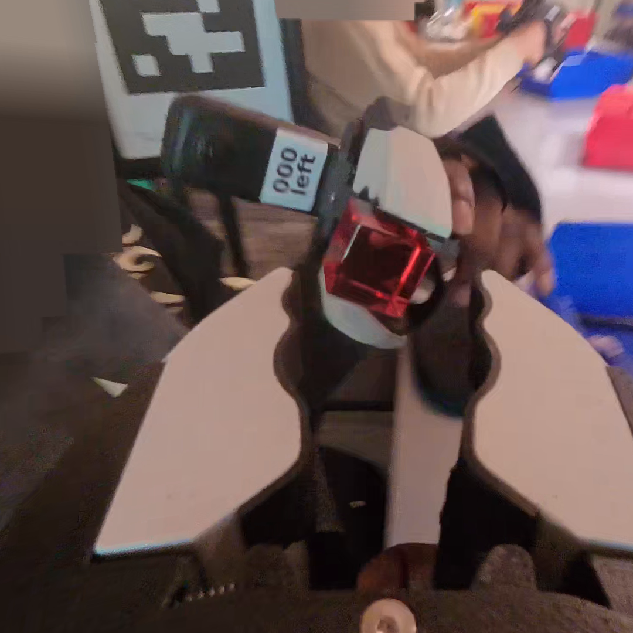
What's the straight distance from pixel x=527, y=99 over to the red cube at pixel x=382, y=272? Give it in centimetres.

Estimated: 145.1cm.

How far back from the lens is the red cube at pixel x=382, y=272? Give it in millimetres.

About 136mm from the camera.

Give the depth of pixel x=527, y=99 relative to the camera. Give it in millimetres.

1292mm from the camera.

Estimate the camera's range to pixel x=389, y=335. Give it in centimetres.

13.7cm, roughly.

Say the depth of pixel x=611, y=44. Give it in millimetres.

It's roughly 3860mm from the lens.

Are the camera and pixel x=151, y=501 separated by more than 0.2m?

no

